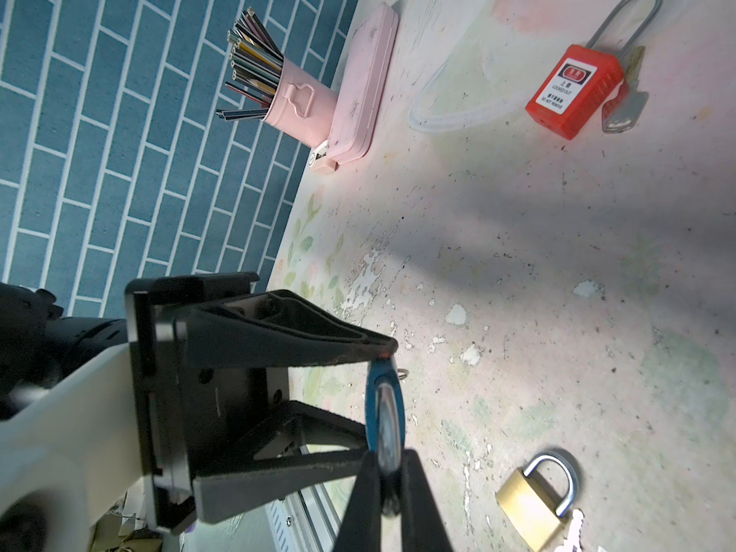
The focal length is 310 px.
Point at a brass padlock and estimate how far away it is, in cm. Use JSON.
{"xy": [531, 510], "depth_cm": 19.0}
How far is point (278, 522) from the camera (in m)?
0.43
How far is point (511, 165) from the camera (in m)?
0.26
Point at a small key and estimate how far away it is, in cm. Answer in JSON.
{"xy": [574, 531], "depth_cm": 17.9}
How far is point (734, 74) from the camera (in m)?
0.17
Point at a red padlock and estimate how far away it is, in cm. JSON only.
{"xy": [586, 75], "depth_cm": 20.5}
